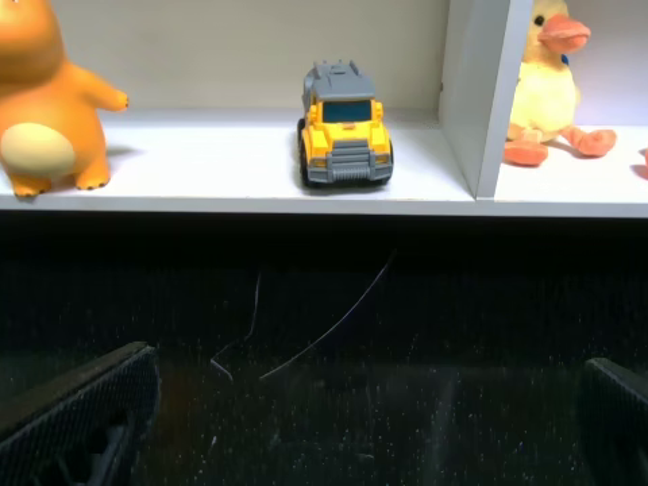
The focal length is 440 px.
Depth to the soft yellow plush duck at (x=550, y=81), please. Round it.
13 inches
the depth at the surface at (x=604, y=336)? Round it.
12 inches
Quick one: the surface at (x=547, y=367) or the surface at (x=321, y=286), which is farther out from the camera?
the surface at (x=321, y=286)
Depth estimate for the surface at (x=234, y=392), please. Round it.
11 inches
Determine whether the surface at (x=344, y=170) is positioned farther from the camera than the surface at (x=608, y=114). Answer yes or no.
no
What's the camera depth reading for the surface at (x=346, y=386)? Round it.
11 inches
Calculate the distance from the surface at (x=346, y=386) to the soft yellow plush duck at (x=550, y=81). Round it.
11 inches
